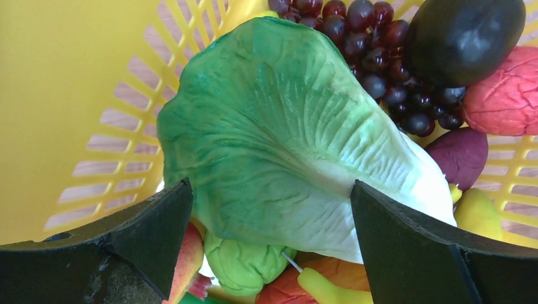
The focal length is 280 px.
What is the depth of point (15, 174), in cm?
10.5
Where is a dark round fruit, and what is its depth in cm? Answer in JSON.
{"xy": [462, 35], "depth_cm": 16.1}
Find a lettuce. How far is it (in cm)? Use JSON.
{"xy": [273, 126], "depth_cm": 13.5}
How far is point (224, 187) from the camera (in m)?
0.145
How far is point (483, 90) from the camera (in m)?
0.189
